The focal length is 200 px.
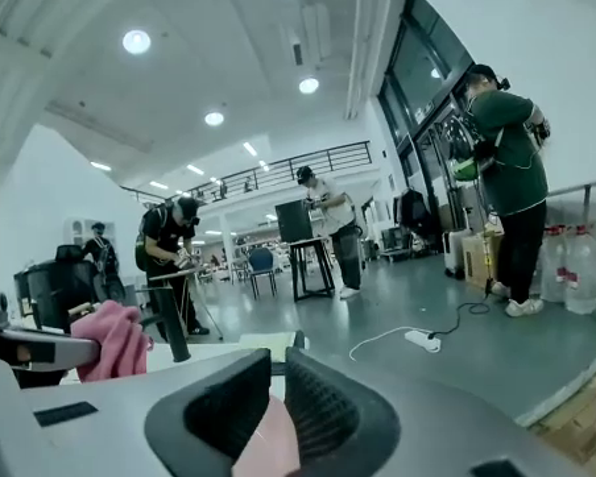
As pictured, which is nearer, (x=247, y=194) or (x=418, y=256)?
(x=418, y=256)

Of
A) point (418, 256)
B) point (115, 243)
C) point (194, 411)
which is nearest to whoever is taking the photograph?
point (194, 411)

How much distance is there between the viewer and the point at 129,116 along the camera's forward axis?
11.799ft

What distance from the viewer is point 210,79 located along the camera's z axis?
3672 millimetres

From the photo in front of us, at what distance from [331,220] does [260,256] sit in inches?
56.53

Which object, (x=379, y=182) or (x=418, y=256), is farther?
(x=379, y=182)

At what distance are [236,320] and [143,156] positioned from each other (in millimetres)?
5833

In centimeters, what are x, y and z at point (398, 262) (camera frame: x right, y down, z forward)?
(193.6, 44.6, 364.3)

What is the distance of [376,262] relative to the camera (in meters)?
4.177

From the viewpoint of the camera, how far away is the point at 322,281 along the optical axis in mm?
2979

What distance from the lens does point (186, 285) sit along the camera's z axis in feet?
5.146

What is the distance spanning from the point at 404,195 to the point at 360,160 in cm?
218.8

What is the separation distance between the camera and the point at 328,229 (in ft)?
7.840

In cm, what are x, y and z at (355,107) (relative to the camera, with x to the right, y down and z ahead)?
(172.9, -384.3, 529.1)

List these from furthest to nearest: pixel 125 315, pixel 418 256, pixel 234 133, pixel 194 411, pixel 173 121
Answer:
pixel 234 133 > pixel 173 121 > pixel 418 256 > pixel 125 315 > pixel 194 411

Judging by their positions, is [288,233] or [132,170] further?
[132,170]

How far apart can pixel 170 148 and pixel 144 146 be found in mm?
799

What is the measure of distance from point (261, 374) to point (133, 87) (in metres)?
5.663

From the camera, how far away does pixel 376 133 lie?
497.3 centimetres

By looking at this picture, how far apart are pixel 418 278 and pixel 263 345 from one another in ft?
8.576

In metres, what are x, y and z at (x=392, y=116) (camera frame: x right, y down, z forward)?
(2.390, -3.052, 4.443)

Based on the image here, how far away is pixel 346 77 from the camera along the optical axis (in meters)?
4.500

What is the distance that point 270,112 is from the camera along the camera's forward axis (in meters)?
5.222
